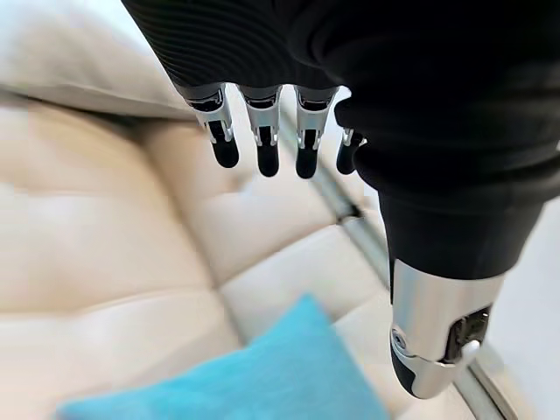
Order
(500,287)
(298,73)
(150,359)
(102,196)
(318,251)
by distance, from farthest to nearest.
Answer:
(318,251) → (102,196) → (150,359) → (298,73) → (500,287)

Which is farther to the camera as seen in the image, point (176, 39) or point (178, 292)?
point (178, 292)

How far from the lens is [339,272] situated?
0.515 meters

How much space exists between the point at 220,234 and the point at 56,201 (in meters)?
0.249

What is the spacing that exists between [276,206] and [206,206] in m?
0.142

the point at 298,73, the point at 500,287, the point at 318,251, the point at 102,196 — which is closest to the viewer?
the point at 500,287

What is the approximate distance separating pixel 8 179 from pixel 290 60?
1.294ft

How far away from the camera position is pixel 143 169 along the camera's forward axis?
22.11 inches

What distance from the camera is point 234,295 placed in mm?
489

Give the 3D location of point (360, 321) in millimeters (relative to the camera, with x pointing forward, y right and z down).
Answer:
(479, 132, 169)

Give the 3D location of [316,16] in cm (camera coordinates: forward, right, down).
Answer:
(5.0, 0.6, -3.9)

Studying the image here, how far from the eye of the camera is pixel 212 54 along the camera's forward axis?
7.8 cm

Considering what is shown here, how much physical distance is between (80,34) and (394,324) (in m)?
0.585

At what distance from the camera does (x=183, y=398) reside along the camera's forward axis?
308 mm

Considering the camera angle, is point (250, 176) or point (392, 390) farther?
point (250, 176)

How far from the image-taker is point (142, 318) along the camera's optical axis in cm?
33.9

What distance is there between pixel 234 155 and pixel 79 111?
0.481 meters

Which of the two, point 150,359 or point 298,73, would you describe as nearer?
point 298,73

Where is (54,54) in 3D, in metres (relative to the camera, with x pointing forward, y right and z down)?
(0.397, -0.340, -0.253)

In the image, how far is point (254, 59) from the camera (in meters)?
0.078

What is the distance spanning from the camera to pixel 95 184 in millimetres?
417

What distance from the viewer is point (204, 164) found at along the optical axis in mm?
575

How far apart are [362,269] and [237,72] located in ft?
1.617
